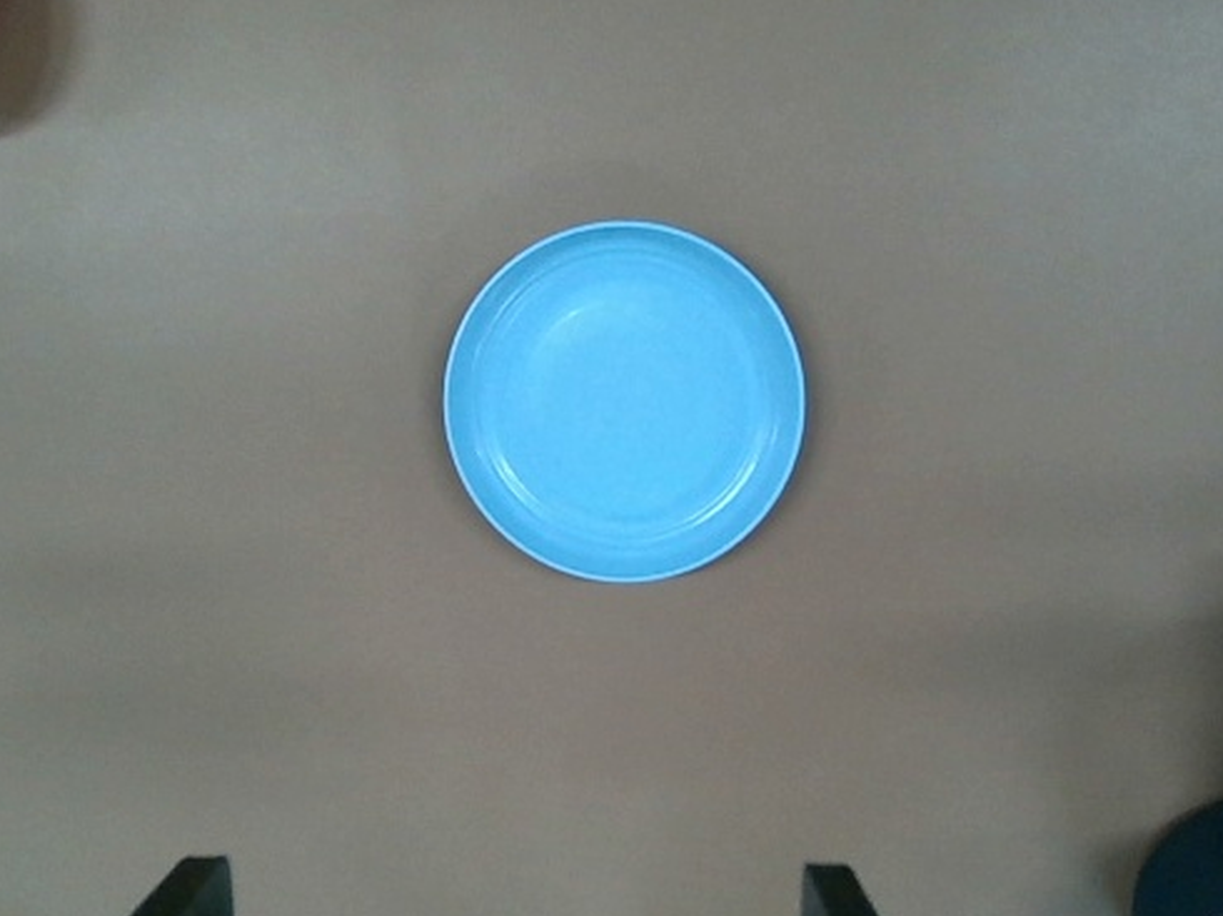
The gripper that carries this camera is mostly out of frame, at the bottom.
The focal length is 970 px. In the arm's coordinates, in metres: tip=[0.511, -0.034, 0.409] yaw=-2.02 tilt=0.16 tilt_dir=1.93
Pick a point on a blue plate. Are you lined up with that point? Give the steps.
Blue plate: pixel (625, 388)
Where the gripper would land: (644, 475)
Gap right in the image ≈ -0.011 m
Gap up in the image ≈ 0.050 m
Image right, in the arm's axes = (cos(yaw), sin(yaw)) = (cos(-2.02), sin(-2.02)) = (-0.434, -0.901)
Image up, in the arm's axes = (-sin(yaw), cos(yaw)) = (0.901, -0.434)
Move = gap right · image right + gap up · image up = -0.011 · (-0.434, -0.901) + 0.050 · (0.901, -0.434) = (0.050, -0.012) m
Goal = tip + move = (0.511, -0.034) + (0.050, -0.012) = (0.561, -0.046) m
Length of the move = √(0.050² + (-0.012)²) = 0.051 m
Lined up (within 0.02 m)? 0.051 ≥ 0.02, so no
